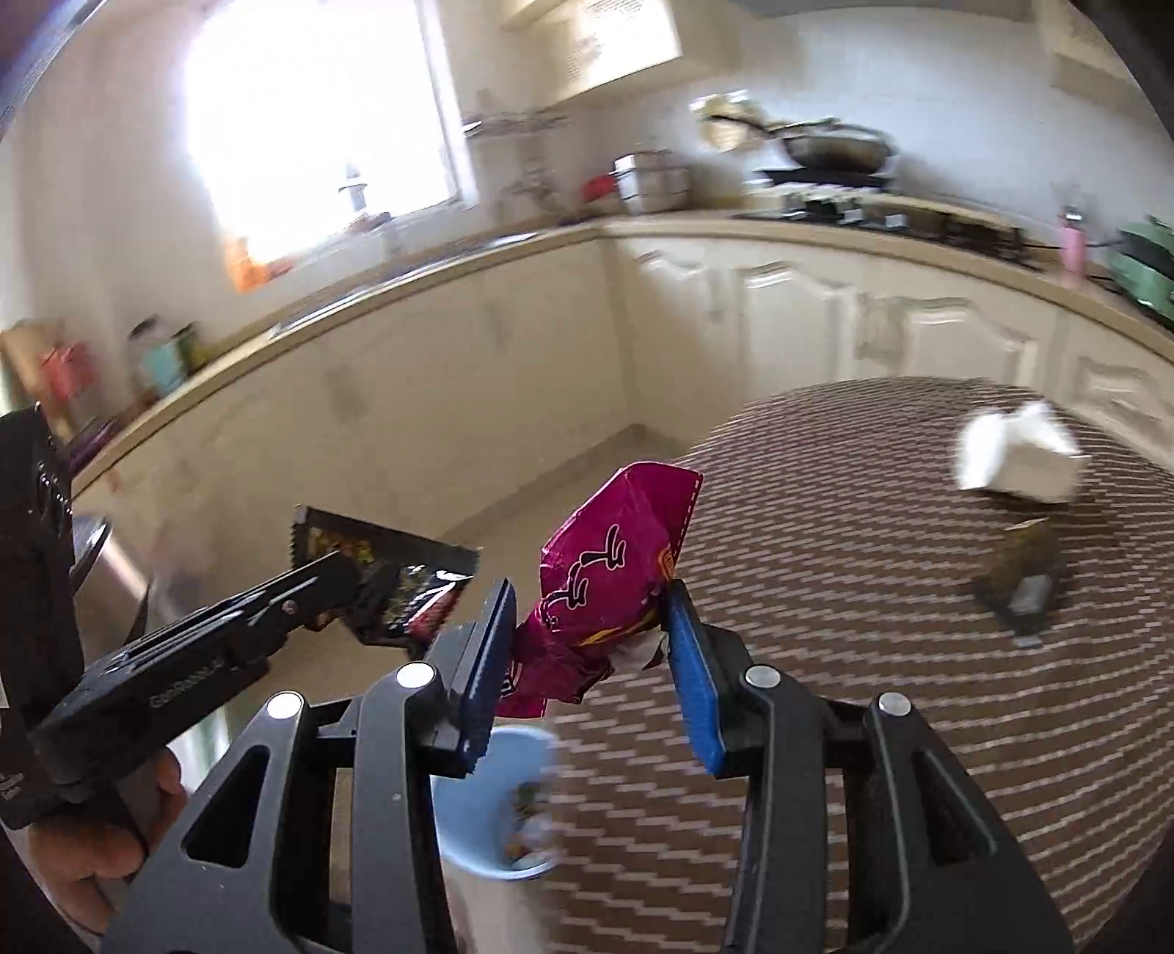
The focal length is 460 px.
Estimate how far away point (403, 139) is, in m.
1.301
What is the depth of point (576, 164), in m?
1.611
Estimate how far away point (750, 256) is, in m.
0.907
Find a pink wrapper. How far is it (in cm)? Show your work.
Location: (609, 561)
Edge pixels: (540, 574), (657, 613)
Span in the image = sqrt((657 - 540)**2 + (613 - 574)**2) = 123 px
Physical span ~ 3.1 cm
Distance from the camera = focal length * physical span / span in the image = 460 * 3.1 / 123 = 11.6 cm
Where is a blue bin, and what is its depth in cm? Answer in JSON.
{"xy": [475, 806], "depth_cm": 59.0}
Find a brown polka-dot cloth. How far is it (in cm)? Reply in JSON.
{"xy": [833, 544], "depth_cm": 21.9}
